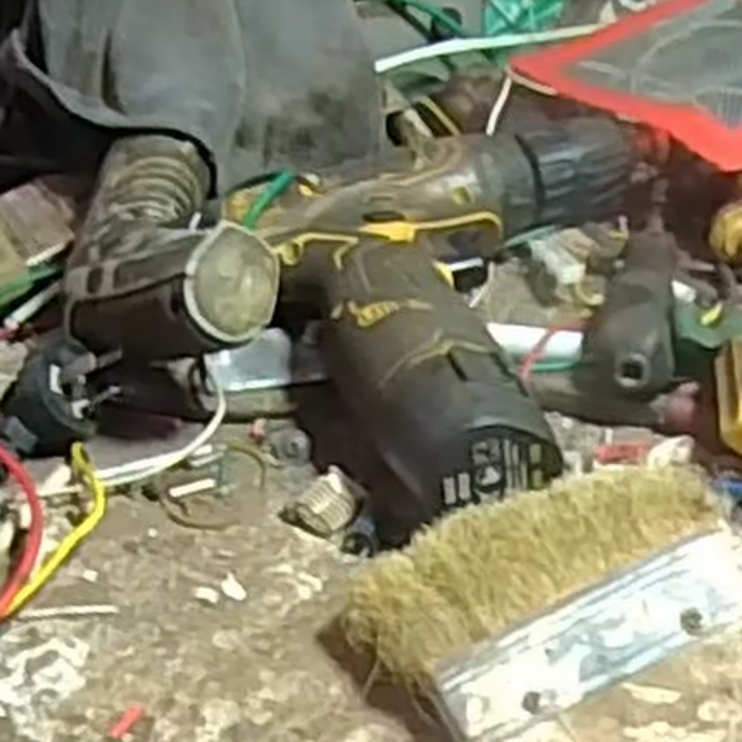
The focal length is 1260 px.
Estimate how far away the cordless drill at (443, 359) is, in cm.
45.3
